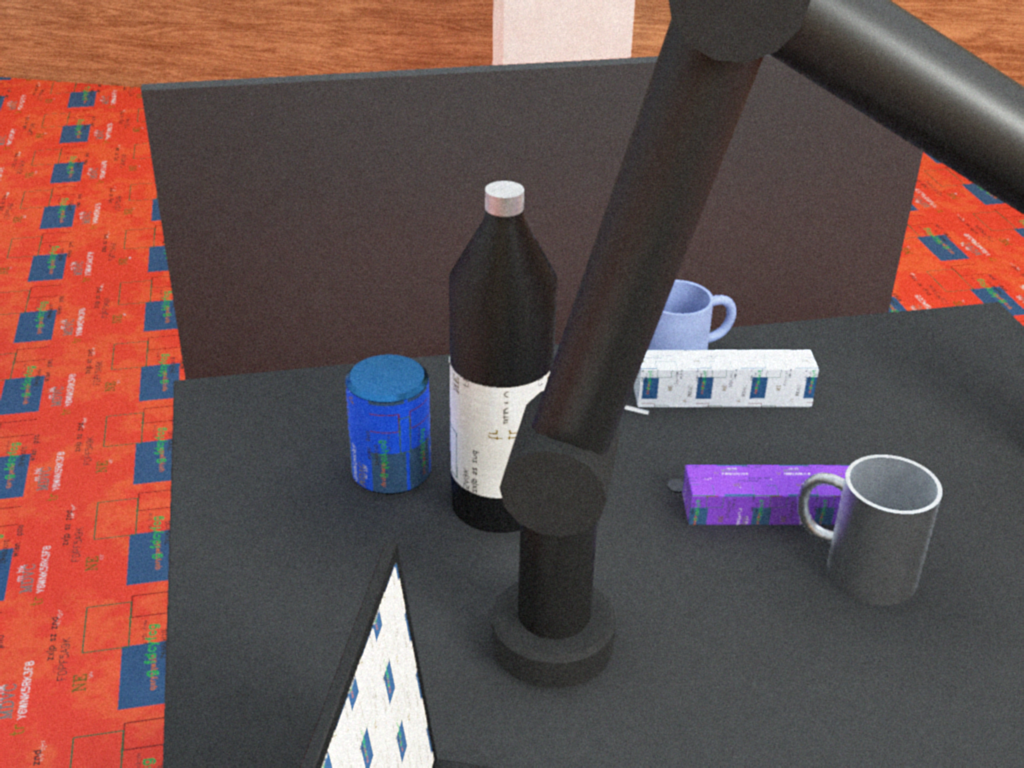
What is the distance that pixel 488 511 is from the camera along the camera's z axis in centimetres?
109.2

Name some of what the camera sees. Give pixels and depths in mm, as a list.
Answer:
- mug (874,534): 1001 mm
- can (389,423): 1097 mm

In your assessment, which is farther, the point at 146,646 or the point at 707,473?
the point at 146,646

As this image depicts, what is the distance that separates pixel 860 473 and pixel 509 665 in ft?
1.107

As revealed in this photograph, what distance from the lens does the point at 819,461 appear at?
120.0cm

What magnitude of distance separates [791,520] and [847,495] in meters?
0.112

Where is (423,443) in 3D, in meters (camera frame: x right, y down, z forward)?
(-0.080, 0.054, 1.132)

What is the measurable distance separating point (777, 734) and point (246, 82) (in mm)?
904

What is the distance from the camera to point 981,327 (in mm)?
1412

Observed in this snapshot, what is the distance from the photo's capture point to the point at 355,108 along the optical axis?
4.686 feet

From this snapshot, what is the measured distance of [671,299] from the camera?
4.395 feet

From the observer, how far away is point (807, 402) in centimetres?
127.2

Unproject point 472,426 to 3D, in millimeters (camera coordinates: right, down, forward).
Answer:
(-33, 36, 1048)

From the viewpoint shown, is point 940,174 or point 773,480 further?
point 940,174

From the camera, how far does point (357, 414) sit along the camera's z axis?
110.3cm

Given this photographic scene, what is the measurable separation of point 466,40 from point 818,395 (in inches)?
104.86

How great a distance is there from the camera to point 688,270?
5.394ft

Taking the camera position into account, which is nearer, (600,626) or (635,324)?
(635,324)
